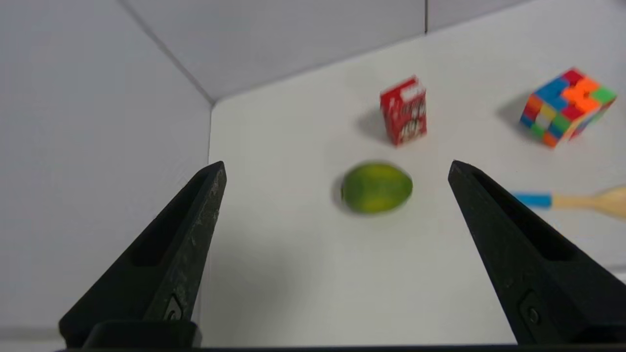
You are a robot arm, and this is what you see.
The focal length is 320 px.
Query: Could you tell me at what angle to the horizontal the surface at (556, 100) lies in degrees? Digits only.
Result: 2
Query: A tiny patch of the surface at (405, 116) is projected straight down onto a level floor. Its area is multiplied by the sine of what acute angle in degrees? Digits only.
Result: 1
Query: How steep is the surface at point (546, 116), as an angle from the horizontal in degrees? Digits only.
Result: 89
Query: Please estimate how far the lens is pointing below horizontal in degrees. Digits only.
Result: 57
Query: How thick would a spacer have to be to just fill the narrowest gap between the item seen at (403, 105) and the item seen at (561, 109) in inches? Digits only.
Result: 4
